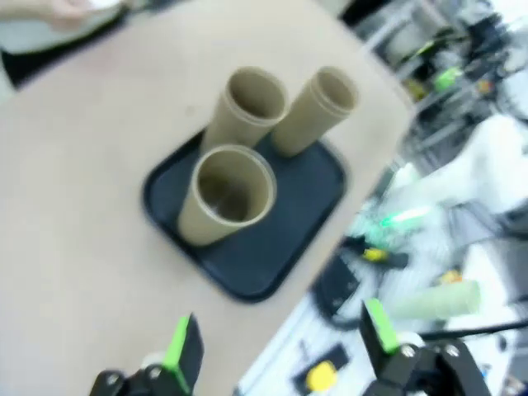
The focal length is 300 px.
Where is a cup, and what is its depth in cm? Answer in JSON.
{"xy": [232, 193], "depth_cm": 40.0}
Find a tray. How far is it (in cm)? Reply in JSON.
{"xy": [250, 270], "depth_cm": 45.9}
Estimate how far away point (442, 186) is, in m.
0.707
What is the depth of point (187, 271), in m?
0.419
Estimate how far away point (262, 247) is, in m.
0.478
